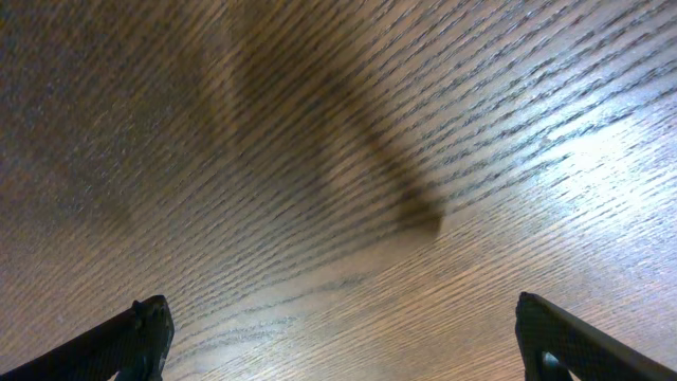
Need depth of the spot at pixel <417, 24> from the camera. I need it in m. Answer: 0.085 m or so.
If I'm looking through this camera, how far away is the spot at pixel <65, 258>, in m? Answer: 0.130 m, roughly.
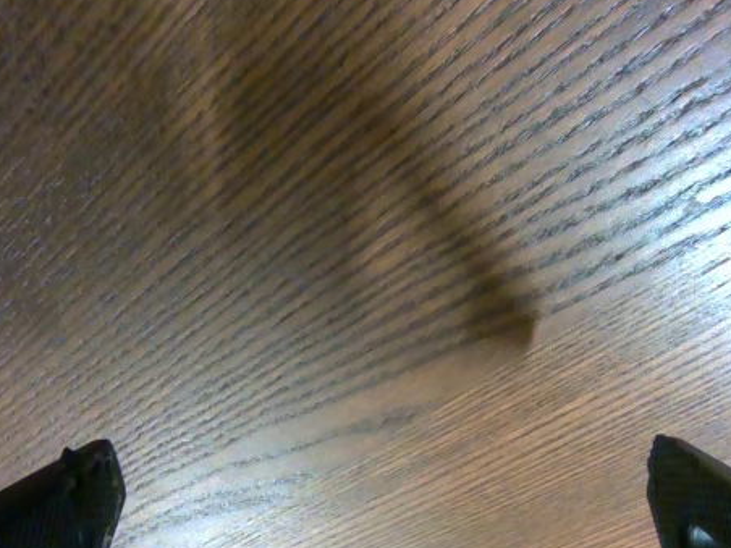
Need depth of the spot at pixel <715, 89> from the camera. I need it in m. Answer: 0.088 m or so.
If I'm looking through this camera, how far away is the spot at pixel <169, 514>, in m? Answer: 0.153 m, roughly.
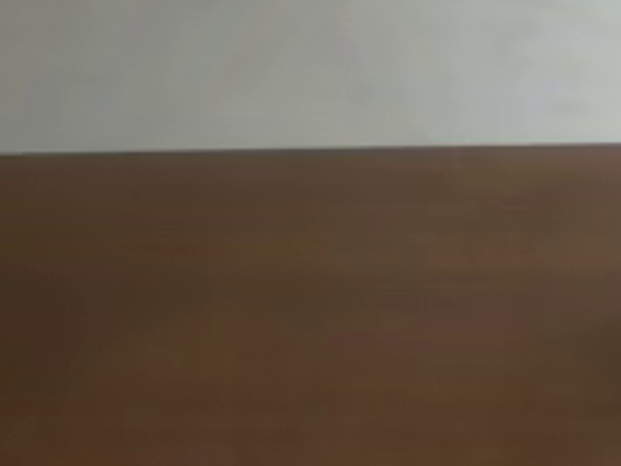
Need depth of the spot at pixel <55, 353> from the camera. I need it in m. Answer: 0.488 m or so.
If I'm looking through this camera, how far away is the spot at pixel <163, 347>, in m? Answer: 0.478 m, roughly.
